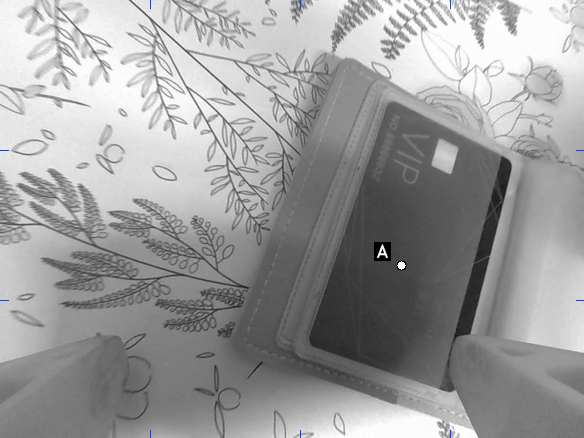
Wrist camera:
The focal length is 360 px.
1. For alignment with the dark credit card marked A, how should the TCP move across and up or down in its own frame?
The move is 1.3 in right and 0.3 in up.
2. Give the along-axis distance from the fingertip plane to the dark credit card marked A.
Still 1.1 in.
